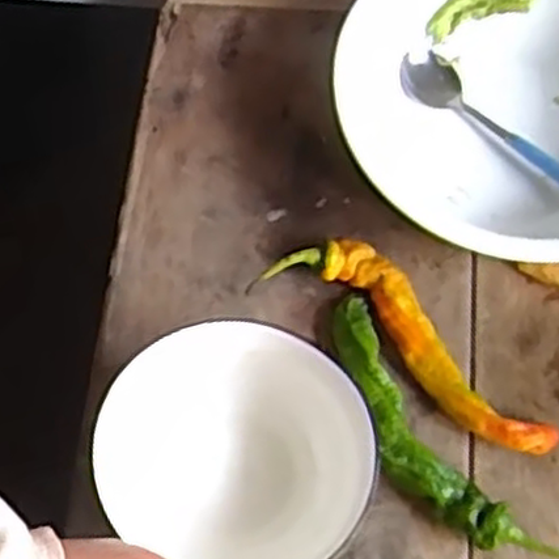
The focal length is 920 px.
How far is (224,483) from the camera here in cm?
55.7

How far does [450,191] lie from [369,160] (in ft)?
0.23

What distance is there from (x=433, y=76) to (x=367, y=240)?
0.410 feet

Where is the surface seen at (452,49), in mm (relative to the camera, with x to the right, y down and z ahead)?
(119, -159, 669)

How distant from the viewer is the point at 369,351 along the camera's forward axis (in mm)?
582

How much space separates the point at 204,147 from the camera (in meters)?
0.65

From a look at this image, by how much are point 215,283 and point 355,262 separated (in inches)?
3.63

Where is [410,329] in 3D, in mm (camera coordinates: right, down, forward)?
(82, 32, 590)

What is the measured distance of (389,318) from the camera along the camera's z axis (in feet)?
1.96

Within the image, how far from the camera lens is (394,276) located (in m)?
0.60

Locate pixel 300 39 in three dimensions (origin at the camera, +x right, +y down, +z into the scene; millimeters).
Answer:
(14, -171, 684)

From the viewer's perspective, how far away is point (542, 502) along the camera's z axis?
577 mm

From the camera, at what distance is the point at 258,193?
0.64 metres

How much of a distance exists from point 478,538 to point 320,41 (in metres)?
0.36

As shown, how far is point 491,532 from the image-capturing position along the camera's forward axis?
539mm

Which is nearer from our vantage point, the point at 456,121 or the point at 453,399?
the point at 453,399

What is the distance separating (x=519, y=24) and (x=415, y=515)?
0.34 m

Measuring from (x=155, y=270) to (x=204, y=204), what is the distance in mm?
58

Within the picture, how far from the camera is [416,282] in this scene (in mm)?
626

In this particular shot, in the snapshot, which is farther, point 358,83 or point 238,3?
point 238,3
